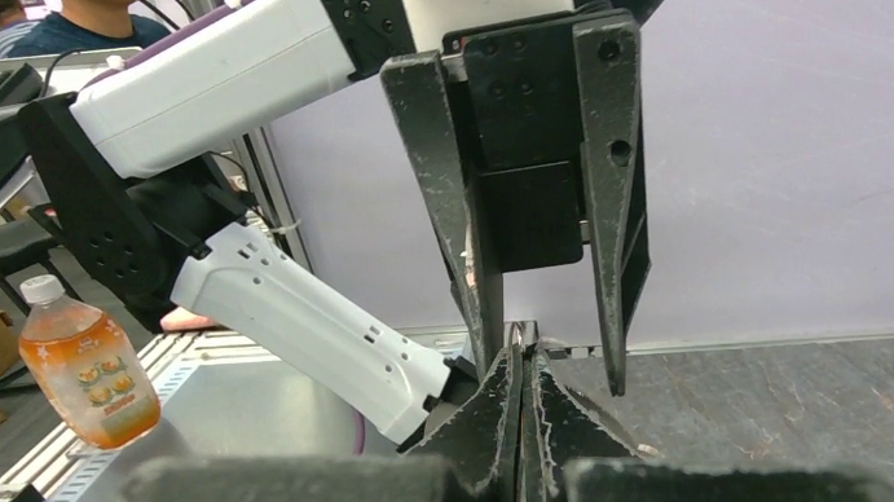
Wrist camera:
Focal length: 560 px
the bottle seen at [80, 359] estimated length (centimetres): 20
